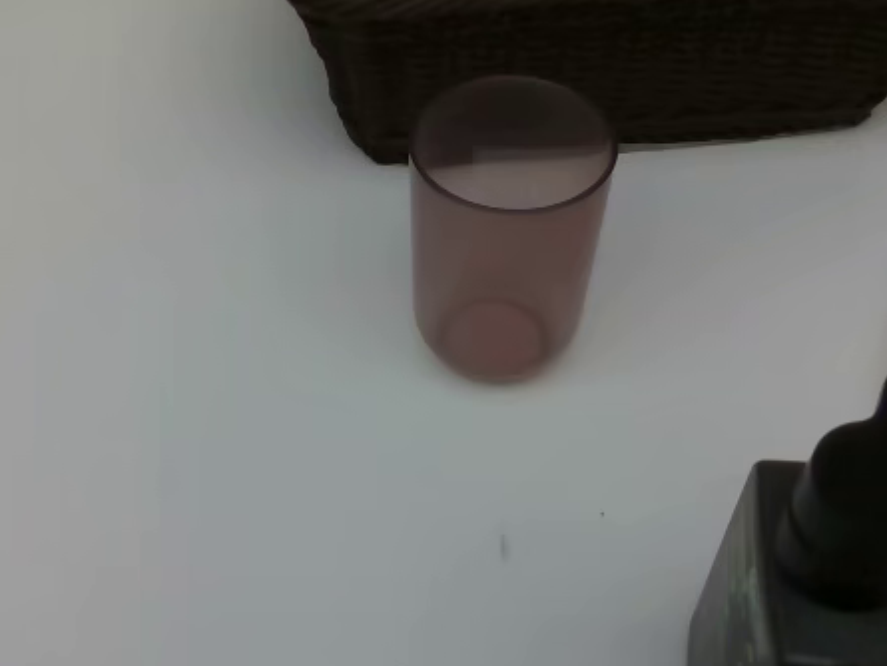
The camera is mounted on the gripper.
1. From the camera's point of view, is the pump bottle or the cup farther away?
The cup
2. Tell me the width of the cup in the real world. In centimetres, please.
6.1 cm
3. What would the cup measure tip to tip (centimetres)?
10.5 cm
